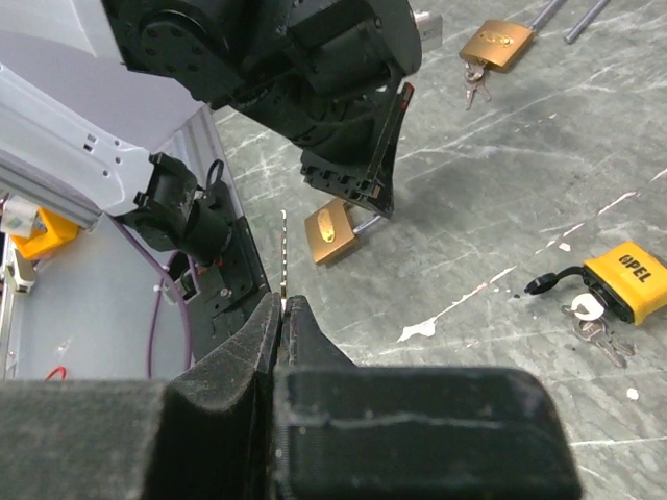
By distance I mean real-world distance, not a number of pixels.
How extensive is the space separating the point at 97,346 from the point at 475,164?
1.827 ft

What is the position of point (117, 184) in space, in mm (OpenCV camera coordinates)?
(-208, -63, 421)

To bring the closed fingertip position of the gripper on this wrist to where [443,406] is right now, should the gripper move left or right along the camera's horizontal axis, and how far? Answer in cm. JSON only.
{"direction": "right", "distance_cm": 2.3}

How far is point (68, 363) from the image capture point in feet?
2.14

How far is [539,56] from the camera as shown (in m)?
0.45

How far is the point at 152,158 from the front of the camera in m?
0.45

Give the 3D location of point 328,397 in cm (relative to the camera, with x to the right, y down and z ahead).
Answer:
(0.0, 1.1, 3.3)

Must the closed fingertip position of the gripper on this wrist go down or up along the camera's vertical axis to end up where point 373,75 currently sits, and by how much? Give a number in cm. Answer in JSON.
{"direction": "up", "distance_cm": 11.6}

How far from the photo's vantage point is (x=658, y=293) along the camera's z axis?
29.5 cm

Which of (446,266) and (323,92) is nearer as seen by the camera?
(323,92)

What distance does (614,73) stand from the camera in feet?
1.31

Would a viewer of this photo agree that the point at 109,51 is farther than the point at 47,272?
No

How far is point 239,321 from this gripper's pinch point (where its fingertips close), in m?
0.37

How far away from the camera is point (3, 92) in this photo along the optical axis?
34.1 centimetres

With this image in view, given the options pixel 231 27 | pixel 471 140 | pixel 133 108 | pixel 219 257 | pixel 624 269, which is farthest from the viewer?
pixel 133 108

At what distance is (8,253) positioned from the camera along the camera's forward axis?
0.90m

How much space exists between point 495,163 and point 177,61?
0.972 ft

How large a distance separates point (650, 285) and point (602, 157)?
12.5 cm

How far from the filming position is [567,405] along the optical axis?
317 mm

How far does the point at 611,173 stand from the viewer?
367mm

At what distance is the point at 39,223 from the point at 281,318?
824 millimetres

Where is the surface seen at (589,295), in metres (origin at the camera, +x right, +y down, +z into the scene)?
(0.177, 0.031, 0.323)

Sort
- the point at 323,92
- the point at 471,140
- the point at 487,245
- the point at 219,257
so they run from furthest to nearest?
the point at 219,257, the point at 471,140, the point at 487,245, the point at 323,92

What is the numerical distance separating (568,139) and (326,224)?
23.2 cm

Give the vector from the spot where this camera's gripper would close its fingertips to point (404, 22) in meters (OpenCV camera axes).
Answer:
(0.053, -0.140, 0.096)

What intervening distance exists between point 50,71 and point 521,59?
61.6cm

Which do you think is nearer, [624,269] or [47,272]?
[624,269]
